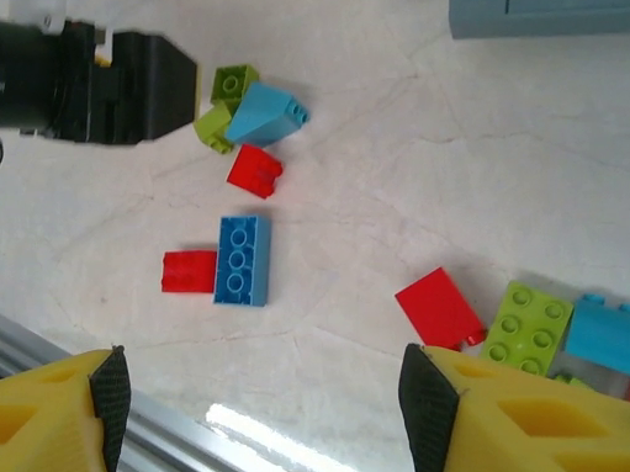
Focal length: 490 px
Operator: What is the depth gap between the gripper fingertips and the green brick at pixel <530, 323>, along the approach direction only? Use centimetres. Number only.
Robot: 12.8
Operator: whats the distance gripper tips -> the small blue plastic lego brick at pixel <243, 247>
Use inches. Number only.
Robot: 10.0
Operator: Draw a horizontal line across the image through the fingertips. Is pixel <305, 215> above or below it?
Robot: Above
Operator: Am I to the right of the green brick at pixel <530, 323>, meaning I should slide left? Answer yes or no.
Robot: No
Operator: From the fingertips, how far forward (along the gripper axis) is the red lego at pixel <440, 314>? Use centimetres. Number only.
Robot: 13.9
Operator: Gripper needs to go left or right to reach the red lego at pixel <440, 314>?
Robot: right
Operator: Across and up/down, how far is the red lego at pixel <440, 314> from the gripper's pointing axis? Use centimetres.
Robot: right 9.9, then down 10.5
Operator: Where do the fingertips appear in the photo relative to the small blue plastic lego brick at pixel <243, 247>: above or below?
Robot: Below
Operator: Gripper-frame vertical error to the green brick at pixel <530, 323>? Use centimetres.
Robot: down 10.2
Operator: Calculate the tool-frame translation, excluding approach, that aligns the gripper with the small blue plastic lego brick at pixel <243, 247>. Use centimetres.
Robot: left 1.1, then down 11.7
